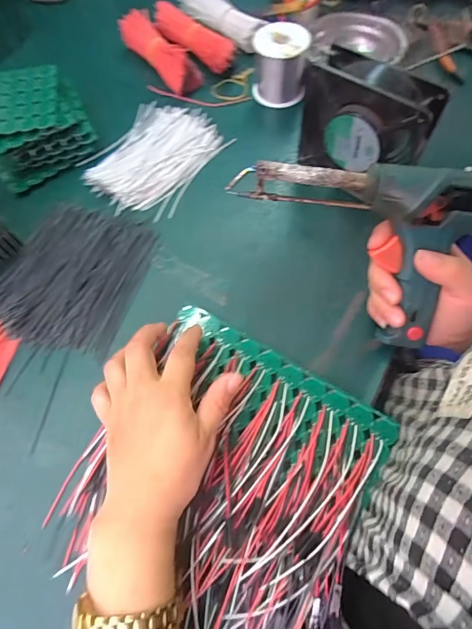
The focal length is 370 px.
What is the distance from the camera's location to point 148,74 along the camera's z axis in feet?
1.720

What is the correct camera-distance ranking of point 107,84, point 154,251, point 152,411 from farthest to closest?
point 107,84 > point 154,251 > point 152,411

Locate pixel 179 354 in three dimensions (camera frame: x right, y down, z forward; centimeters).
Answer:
(-4.4, 3.0, 28.1)

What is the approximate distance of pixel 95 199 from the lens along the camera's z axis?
41.8 centimetres

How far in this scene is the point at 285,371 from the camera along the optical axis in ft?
1.064

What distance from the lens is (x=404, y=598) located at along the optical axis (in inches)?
6.76

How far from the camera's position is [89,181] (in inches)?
16.74

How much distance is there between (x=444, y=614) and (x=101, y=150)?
50.6cm

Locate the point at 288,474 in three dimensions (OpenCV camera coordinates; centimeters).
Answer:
(4.1, 12.5, 28.9)

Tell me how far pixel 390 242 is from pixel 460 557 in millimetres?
207

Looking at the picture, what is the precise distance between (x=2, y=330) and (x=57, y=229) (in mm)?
121

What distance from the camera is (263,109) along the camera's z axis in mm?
485

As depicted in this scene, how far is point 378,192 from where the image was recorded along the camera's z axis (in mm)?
266

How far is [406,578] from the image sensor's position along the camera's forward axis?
0.177 m

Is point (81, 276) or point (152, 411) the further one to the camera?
point (81, 276)

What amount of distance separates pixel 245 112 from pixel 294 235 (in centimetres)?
21.2

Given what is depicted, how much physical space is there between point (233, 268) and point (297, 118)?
242 mm

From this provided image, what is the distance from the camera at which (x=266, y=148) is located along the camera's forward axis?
0.452 meters

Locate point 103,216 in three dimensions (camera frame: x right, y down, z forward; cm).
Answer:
(-14.8, -11.0, 40.5)

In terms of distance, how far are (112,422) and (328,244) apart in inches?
10.56

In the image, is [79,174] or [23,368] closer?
[23,368]

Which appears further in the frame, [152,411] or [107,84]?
[107,84]

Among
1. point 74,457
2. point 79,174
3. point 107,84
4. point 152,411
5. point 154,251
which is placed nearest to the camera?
point 152,411
